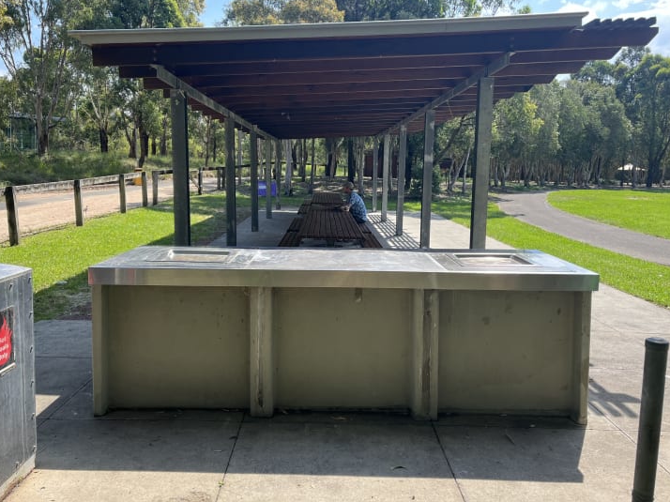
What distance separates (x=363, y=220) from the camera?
10.6 metres

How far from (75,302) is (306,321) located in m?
4.27

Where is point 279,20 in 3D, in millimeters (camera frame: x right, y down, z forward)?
(-3403, -14073, 32121)

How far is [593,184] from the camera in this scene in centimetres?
7876

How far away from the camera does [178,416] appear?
12.0 ft

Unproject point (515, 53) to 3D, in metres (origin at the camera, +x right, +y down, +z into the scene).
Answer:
(1.96, -2.14, 5.73)

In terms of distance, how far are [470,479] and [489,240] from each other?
1124 cm

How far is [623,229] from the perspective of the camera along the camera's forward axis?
19.6m

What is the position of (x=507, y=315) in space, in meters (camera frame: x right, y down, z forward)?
(1.19, 0.45, 3.68)

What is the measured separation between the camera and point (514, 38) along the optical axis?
207 inches

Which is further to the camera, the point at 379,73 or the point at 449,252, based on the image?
the point at 379,73

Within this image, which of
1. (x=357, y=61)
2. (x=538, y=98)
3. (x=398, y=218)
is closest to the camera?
(x=357, y=61)

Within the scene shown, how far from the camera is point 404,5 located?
28.7 metres

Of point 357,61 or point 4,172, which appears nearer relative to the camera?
point 357,61

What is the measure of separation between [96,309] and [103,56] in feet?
10.2

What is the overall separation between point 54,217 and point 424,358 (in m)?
14.7

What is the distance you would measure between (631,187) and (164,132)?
58905 mm

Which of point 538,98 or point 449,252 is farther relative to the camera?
point 538,98

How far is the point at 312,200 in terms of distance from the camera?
631 inches

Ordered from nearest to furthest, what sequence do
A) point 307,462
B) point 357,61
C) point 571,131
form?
point 307,462, point 357,61, point 571,131

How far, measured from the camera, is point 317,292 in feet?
12.0

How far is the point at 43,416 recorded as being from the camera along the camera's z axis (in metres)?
3.64

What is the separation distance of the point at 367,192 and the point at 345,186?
2076 centimetres
